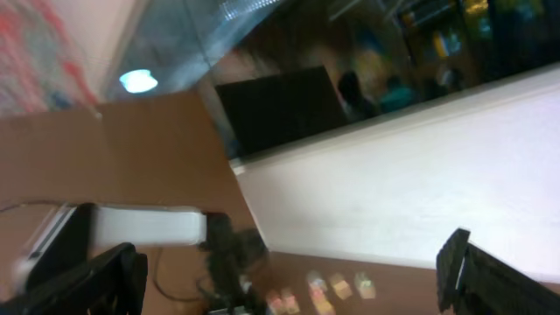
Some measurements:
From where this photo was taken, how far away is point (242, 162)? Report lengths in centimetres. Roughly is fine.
117

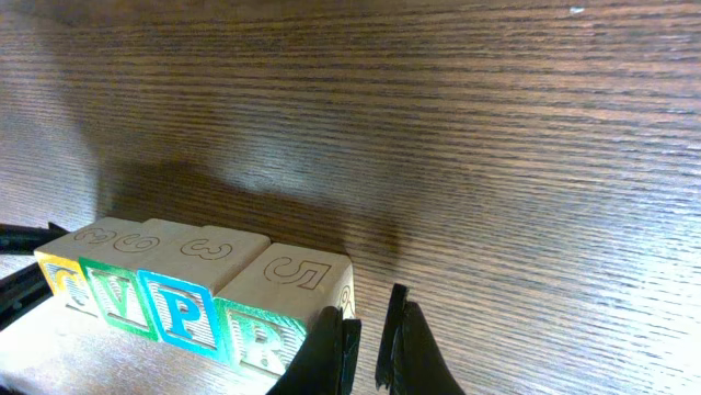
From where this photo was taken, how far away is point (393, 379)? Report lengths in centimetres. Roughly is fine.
8

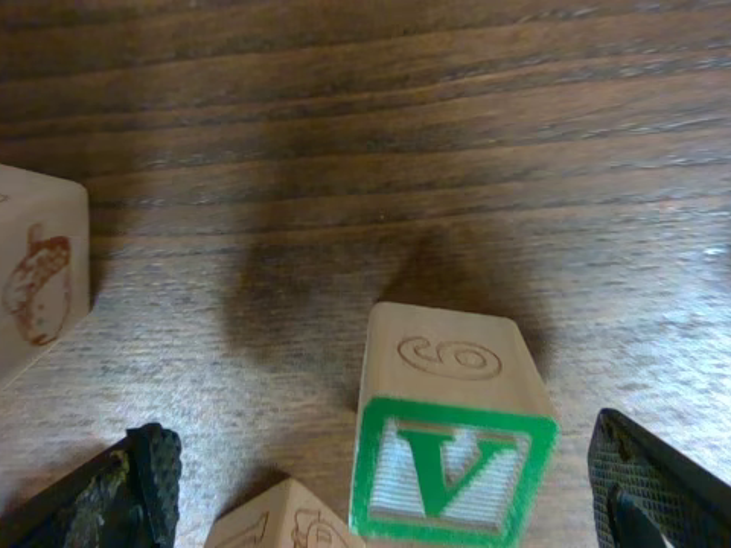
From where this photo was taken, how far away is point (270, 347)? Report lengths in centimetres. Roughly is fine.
11

